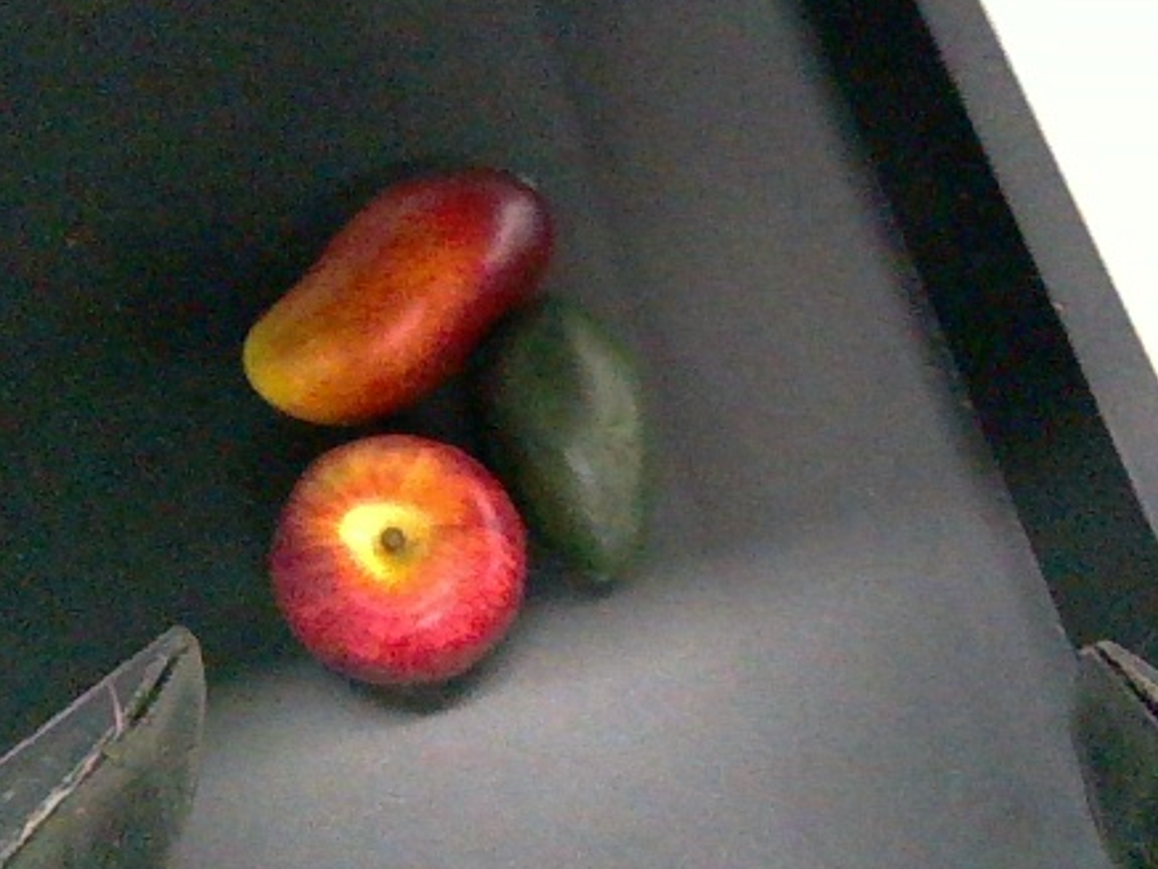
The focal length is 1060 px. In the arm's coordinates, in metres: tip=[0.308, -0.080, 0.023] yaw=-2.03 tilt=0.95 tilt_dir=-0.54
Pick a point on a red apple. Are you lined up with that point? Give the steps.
Red apple: at (398, 547)
Spot straight below the gripper: (478, 836)
Offset right in the picture ≈ -0.029 m
Offset up in the picture ≈ 0.069 m
Picture right, in the arm's axes = (cos(yaw), sin(yaw)) = (cos(-2.03), sin(-2.03)) = (-0.443, -0.896)
Picture up, in the arm's axes = (-sin(yaw), cos(yaw)) = (0.896, -0.443)
Move = offset right · picture right + offset up · picture up = -0.029 · (-0.443, -0.896) + 0.069 · (0.896, -0.443) = (0.075, -0.005) m
Goal = tip + move = (0.308, -0.080) + (0.075, -0.005) = (0.383, -0.085) m
Distance to move = √(0.075² + (-0.005)²) = 0.075 m
Lined up (within 0.02 m)? 0.075 ≥ 0.02, so no
